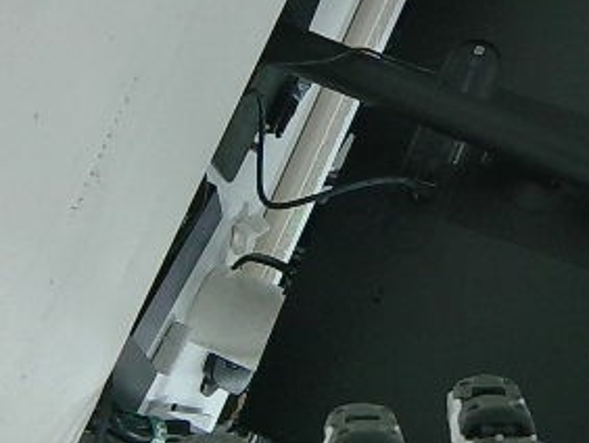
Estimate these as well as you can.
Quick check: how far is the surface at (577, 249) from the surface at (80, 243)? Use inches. 16.5 inches
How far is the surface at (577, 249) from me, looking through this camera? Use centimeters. Estimated at 72.7 centimeters.
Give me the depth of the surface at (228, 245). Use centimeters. The camera is 95.8 centimeters from the surface at (228, 245).
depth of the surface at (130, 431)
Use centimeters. The depth is 66.1 centimeters.
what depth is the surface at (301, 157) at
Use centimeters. Roughly 102.2 centimeters from the viewpoint.
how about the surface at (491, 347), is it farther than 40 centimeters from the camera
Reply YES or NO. YES.
